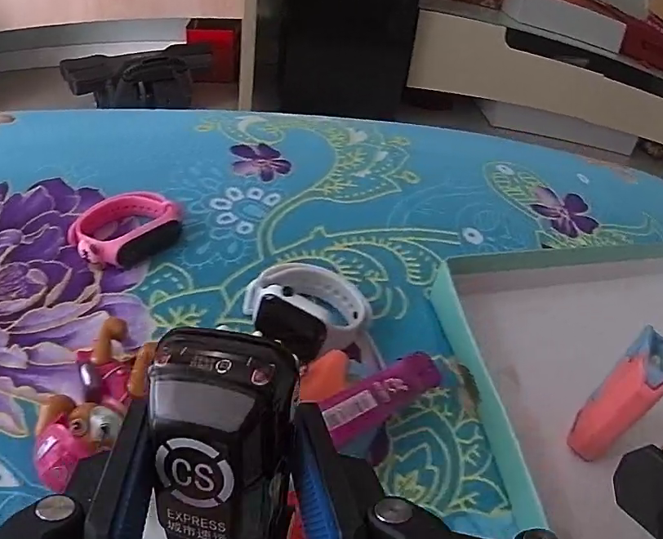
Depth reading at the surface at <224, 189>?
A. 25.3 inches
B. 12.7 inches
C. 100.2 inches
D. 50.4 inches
B. 12.7 inches
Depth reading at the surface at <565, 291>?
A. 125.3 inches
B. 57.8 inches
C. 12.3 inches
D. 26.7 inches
C. 12.3 inches
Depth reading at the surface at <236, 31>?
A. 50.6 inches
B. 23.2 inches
A. 50.6 inches
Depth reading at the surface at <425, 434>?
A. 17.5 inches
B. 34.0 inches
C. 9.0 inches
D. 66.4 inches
C. 9.0 inches
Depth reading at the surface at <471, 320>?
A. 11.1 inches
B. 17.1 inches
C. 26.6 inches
A. 11.1 inches
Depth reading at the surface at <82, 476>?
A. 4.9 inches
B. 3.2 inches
B. 3.2 inches
